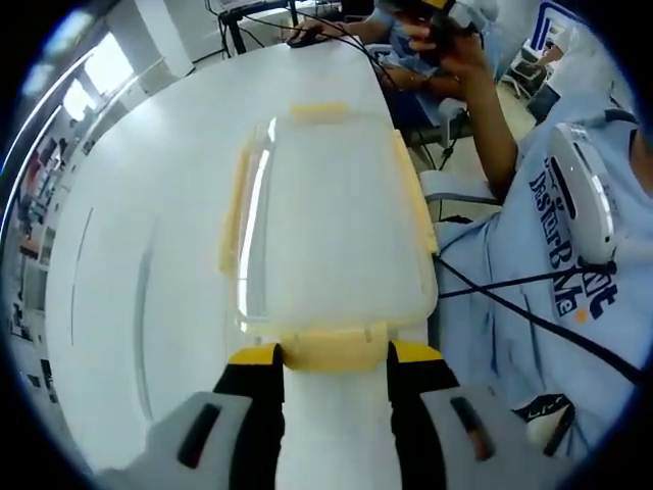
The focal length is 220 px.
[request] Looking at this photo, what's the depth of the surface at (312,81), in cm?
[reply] about 24.4 cm
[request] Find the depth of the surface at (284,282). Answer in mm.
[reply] about 138 mm
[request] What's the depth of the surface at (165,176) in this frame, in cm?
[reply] about 20.7 cm
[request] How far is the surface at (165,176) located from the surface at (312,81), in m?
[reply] about 0.241 m
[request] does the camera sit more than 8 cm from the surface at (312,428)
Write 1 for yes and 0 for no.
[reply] 1
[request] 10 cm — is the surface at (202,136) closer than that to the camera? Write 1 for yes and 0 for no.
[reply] 0
